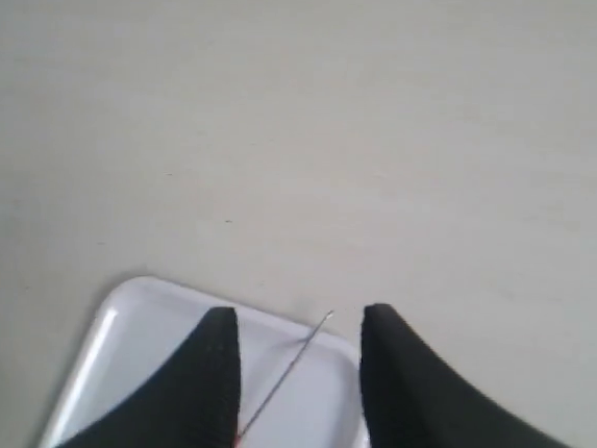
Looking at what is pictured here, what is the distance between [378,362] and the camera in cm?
10.2

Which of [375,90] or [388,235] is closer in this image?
[388,235]

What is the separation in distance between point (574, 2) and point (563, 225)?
0.152 meters

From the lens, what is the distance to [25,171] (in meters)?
0.451

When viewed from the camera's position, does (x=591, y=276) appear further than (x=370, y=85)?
No

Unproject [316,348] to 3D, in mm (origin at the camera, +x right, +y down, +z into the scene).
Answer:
(10, 73, 305)

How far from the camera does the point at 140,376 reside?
339 millimetres

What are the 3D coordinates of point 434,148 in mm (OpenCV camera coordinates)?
(87, -48, 327)

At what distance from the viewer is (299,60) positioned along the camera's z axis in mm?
388

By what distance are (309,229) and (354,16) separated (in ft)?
0.563

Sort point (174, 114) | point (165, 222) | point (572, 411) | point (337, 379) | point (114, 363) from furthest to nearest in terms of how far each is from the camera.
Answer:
point (174, 114) → point (165, 222) → point (114, 363) → point (337, 379) → point (572, 411)

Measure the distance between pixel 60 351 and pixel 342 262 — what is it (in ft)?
0.699

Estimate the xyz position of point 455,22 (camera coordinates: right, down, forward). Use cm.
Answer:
(10.9, -14.0, 35.3)

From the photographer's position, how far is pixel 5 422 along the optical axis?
0.367 metres

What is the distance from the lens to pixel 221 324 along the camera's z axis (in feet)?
0.346

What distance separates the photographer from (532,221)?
0.961ft

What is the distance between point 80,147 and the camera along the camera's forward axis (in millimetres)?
438

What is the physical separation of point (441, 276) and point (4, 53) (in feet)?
1.609

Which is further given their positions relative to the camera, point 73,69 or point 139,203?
point 73,69

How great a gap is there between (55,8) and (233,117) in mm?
274

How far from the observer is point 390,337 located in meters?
0.099

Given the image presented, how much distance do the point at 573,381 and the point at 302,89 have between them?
0.251 metres

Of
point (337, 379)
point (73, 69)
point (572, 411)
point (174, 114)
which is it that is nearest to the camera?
point (572, 411)
